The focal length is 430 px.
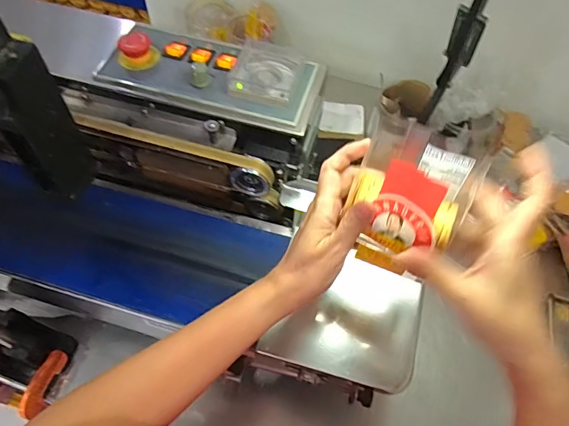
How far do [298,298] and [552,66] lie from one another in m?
0.761

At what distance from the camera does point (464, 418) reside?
57.6 cm

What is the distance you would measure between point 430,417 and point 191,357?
39.3cm

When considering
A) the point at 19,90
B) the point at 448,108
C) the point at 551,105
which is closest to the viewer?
the point at 19,90

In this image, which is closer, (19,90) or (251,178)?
(19,90)

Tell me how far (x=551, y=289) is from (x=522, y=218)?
46.4cm

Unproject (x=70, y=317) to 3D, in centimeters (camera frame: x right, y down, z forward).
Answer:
(-30.9, 15.2, 62.0)

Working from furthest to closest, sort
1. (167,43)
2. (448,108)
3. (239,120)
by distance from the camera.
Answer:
(448,108)
(167,43)
(239,120)

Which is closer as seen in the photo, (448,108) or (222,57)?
(222,57)

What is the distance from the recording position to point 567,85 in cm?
81.0

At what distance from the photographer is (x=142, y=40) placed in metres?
0.520

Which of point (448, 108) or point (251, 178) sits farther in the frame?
point (448, 108)

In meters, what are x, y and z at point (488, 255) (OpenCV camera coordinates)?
(0.143, 0.030, 0.301)

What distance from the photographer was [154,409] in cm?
33.0

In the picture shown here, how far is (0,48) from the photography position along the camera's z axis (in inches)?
12.82

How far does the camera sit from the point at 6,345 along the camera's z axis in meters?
0.537

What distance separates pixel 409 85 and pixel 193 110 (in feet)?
1.310

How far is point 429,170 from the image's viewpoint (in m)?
0.328

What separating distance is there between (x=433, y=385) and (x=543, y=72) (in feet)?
2.073

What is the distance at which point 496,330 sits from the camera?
0.288 m

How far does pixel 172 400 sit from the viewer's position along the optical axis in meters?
0.337

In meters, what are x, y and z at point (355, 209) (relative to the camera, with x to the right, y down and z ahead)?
(0.055, -0.003, 0.335)

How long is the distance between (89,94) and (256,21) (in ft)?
1.369
